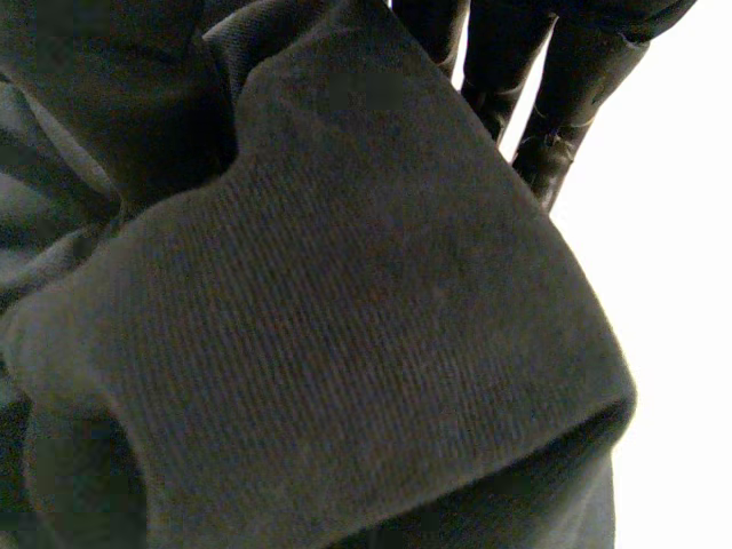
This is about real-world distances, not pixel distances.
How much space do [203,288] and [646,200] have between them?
1.994 feet

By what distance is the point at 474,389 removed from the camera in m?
0.061

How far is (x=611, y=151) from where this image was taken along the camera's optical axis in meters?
0.567

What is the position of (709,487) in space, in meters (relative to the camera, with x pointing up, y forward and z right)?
(-0.209, 0.430, 0.335)

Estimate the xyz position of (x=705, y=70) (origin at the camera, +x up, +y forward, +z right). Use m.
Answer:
(0.222, 0.493, 0.379)

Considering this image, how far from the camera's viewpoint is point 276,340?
0.198 ft

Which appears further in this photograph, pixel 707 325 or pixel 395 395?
pixel 707 325

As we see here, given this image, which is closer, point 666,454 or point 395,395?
point 395,395

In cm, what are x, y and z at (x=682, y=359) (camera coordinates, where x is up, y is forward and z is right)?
(-9.4, 47.4, 34.0)

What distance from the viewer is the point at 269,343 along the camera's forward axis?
0.060 meters

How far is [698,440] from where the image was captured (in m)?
0.445

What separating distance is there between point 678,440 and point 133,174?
0.548 meters

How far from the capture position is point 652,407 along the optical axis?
0.461 meters

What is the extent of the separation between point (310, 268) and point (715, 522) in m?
0.547

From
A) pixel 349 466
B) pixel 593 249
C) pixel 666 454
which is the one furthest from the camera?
pixel 593 249

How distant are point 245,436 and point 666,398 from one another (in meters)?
0.535

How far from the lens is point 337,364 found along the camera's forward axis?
0.060m

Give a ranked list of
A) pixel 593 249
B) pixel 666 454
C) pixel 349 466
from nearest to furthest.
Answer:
pixel 349 466 < pixel 666 454 < pixel 593 249

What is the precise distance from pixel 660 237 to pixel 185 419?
59.8 centimetres

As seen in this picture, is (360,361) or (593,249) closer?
(360,361)

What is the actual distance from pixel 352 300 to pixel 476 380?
20mm

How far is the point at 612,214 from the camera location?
1.767ft

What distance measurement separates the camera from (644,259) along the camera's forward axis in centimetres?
51.6
